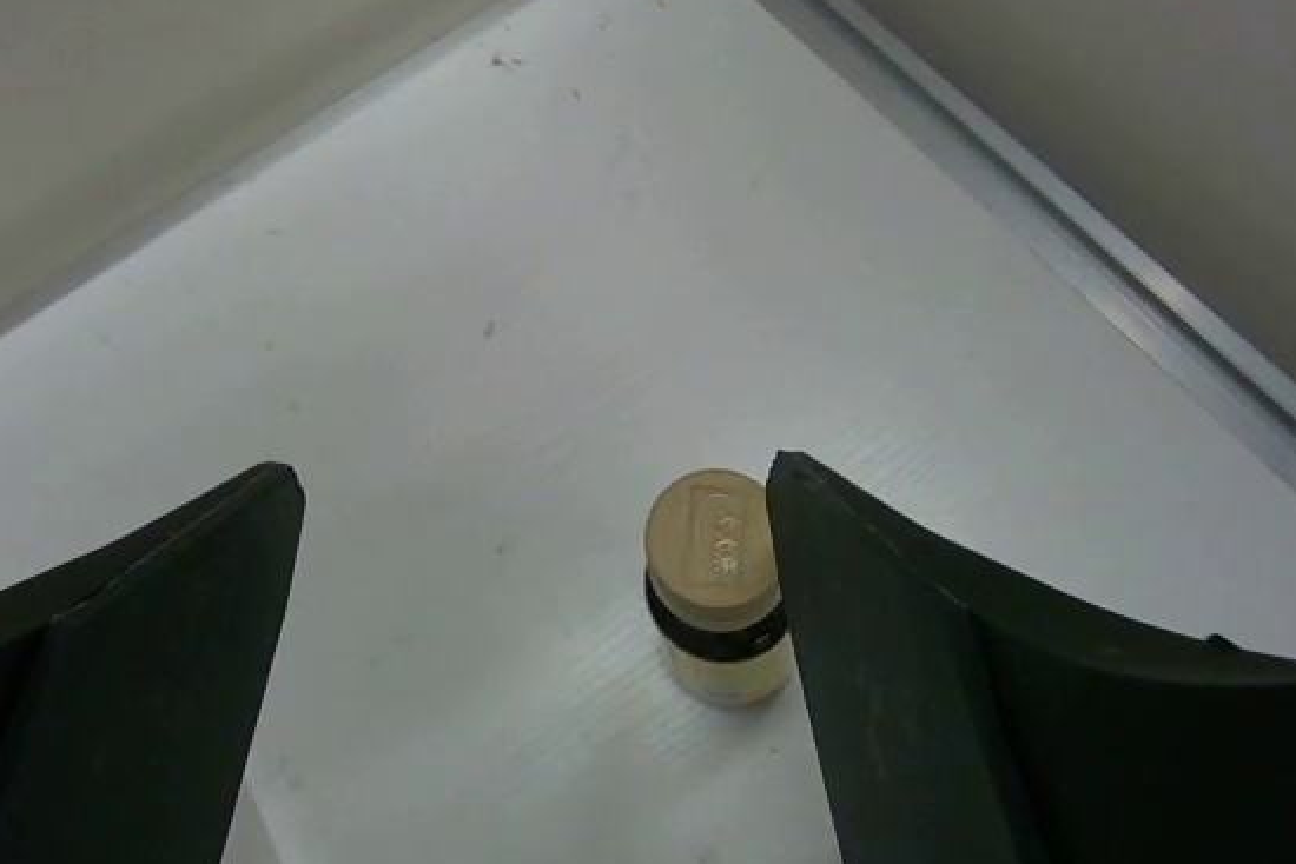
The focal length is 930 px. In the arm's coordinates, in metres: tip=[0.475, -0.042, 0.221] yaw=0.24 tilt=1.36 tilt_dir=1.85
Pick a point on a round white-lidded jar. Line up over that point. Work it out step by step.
Round white-lidded jar: at (712, 575)
Where the gripper would land: (669, 670)
Error right in the image ≈ 0.025 m
Error up in the image ≈ -0.007 m, after correcting for the viewing angle (in raw pixels, the point is above the landing spot)
Image right, in the arm's axes = (cos(yaw), sin(yaw)) = (cos(0.24), sin(0.24)) = (0.971, 0.238)
Image up, in the arm's axes = (-sin(yaw), cos(yaw)) = (-0.238, 0.971)
Move = error right × image right + error up × image up = 0.025 × (0.971, 0.238) + (-0.007) × (-0.238, 0.971) = (0.026, -0.001) m
Goal = tip + move = (0.475, -0.042) + (0.026, -0.001) = (0.501, -0.043) m
Length of the move = √(0.026² + (-0.001)²) = 0.026 m
Lined up before moving (within 0.02 m)? 0.026 ≥ 0.02, so no
